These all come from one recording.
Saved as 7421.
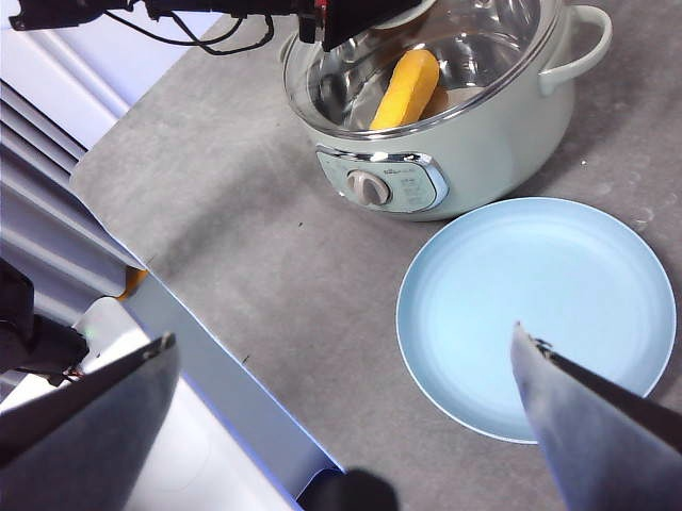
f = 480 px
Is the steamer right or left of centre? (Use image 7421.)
Right
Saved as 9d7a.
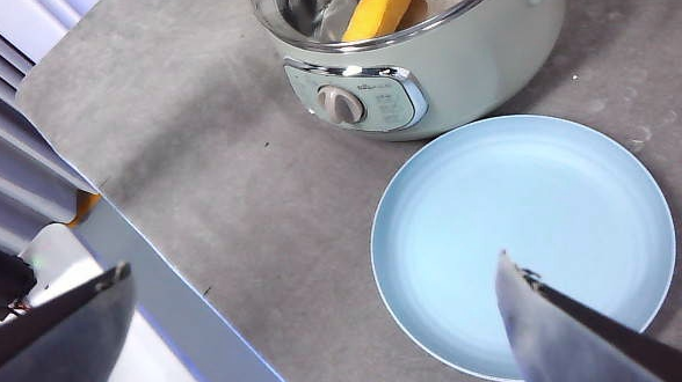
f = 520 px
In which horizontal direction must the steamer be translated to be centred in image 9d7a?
Left
